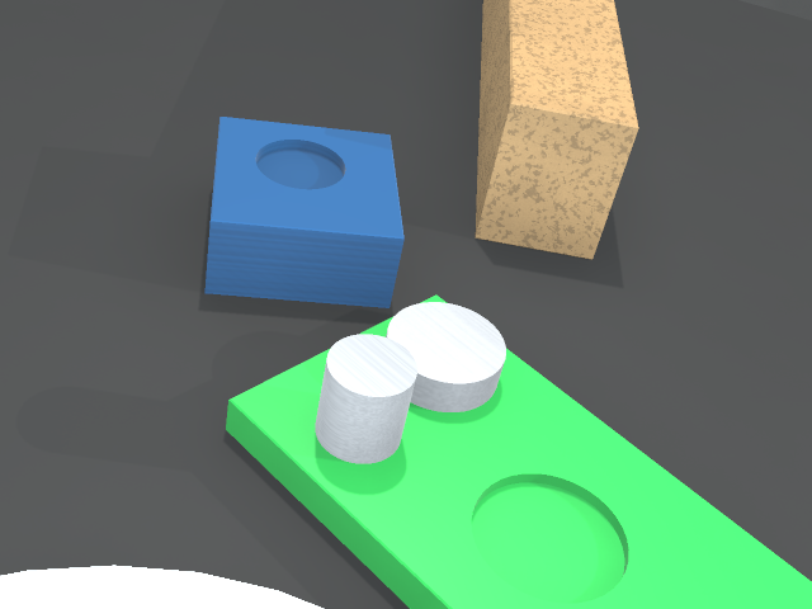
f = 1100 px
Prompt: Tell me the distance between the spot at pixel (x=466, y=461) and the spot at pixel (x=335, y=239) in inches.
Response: 3.6 in

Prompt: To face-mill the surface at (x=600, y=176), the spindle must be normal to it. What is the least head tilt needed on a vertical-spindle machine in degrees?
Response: 90 degrees

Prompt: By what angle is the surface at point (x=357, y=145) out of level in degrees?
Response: 0 degrees

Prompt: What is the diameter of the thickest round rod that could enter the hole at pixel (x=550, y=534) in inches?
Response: 1.7 in

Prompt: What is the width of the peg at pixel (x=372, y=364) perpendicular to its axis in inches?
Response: 1.0 in

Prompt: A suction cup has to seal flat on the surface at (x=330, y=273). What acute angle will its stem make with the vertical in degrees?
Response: 90 degrees

